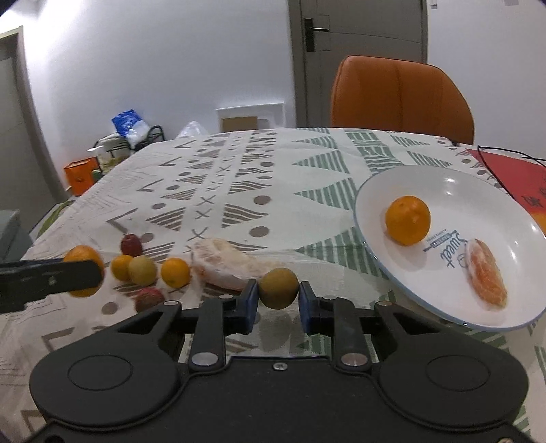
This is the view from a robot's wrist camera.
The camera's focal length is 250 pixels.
From this vantage point, how far off is the surface at (240, 72)? A rough figure will do. Don't use digits.

fifty-seven inches

Is the surface at (148, 193) or is the surface at (205, 270) the farther one from the camera?

the surface at (148, 193)

Check whether the surface at (478, 249) lies at a greater depth than the surface at (255, 92). Yes or no?

no

distance camera the surface at (374, 54)
A rough figure will do. Don't use digits.

fifty inches

Kindly provide the distance between the surface at (478, 249) and the surface at (205, 270). A rough figure will do. Don't use digits.

nine inches

